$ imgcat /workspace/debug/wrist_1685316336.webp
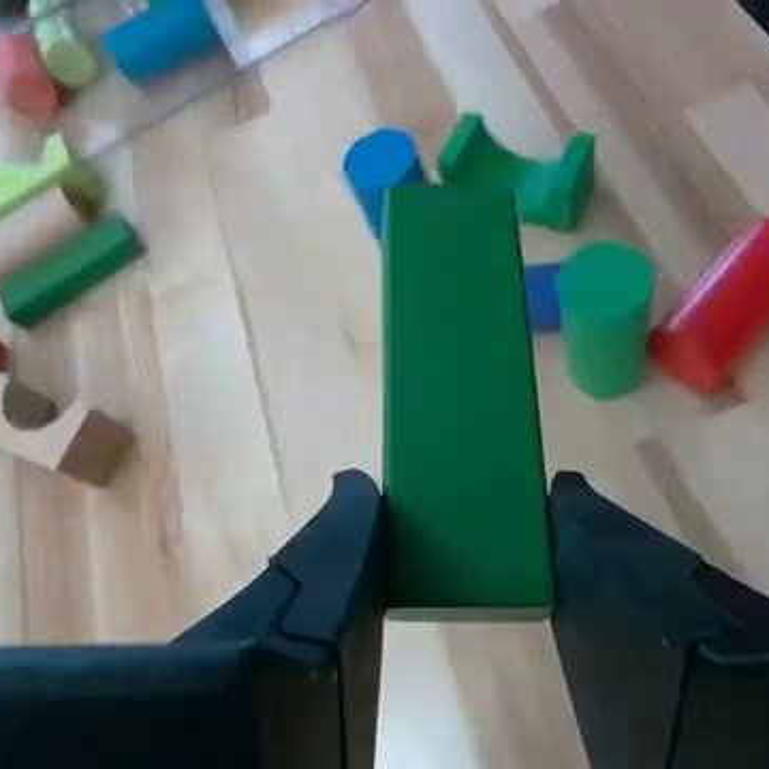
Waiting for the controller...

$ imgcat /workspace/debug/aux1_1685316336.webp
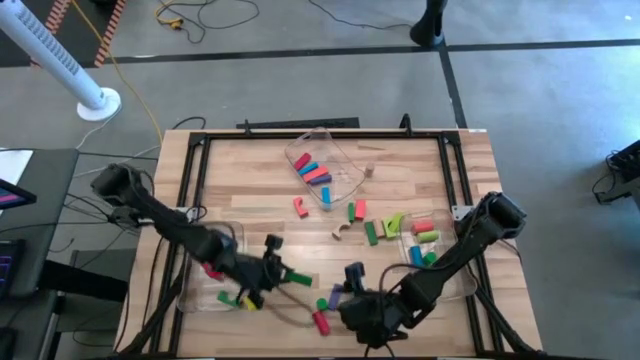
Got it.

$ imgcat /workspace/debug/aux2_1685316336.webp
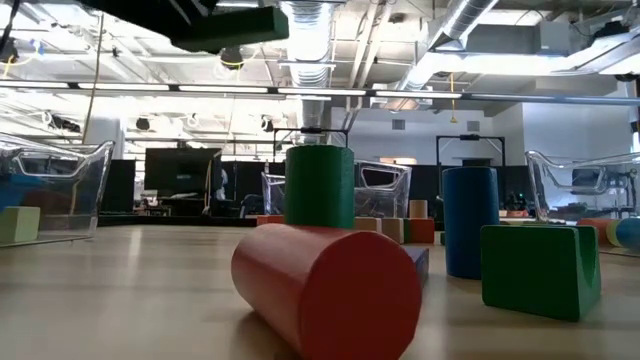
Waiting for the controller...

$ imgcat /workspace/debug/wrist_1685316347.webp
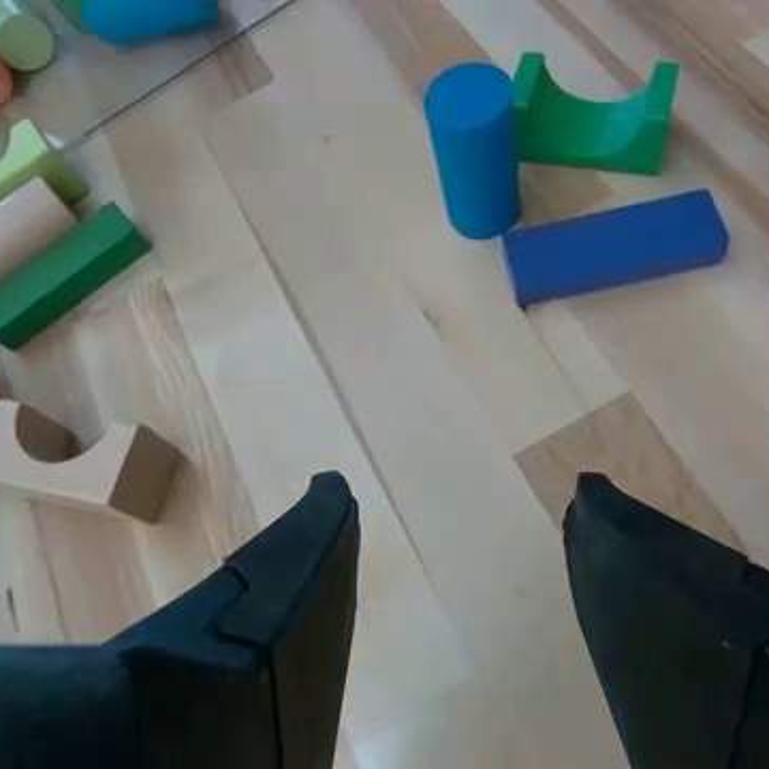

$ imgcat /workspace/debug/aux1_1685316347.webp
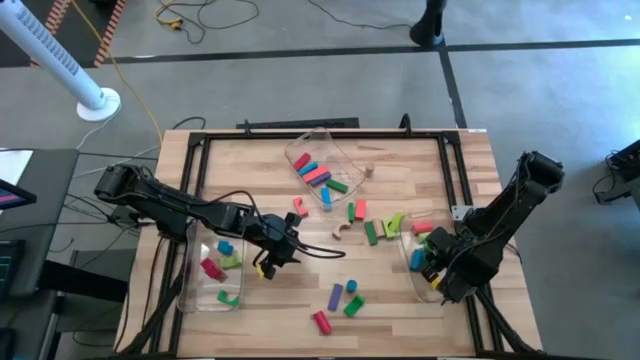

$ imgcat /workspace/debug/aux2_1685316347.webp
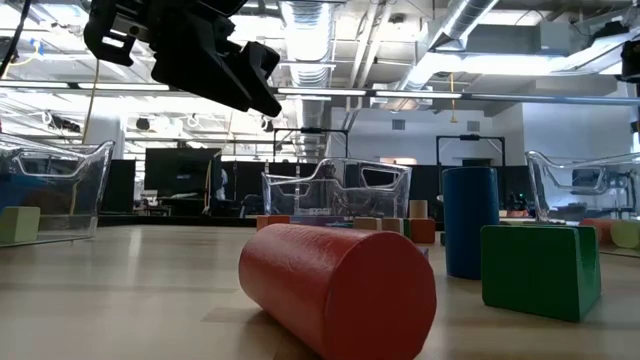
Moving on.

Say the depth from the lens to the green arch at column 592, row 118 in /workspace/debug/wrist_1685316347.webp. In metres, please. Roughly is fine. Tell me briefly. Around 0.28 m.
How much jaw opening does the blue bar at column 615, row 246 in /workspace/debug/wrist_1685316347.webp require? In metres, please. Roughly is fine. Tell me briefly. 0.03 m wide.
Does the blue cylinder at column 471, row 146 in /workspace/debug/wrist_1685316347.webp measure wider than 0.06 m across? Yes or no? no
